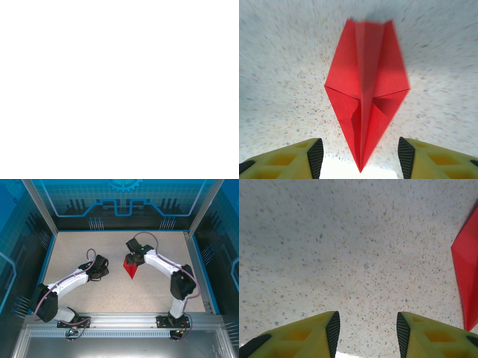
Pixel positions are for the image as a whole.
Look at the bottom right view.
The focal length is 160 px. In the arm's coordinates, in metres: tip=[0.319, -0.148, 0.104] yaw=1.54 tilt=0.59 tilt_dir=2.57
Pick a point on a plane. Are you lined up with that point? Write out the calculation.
Plane: pixel (475, 271)
Spot straight below the gripper: (342, 293)
Error right in the image ~ 0.207 m
Error up in the image ~ 0.025 m
Image right, in the arm's axes = (cos(yaw), sin(yaw)) = (cos(1.54), sin(1.54)) = (0.031, 1.000)
Image up, in the arm's axes = (-sin(yaw), cos(yaw)) = (-1.000, 0.031)
Move = error right * image right + error up * image up = 0.207 * (0.031, 1.000) + 0.025 * (-1.000, 0.031) = (-0.019, 0.208) m
New position = tip + move = (0.319, -0.148) + (-0.019, 0.208) = (0.300, 0.060) m
Distance to move = sqrt((-0.019)**2 + 0.208**2) = 0.209 m
Lined up (within 0.02 m)? 0.209 >= 0.02, so no
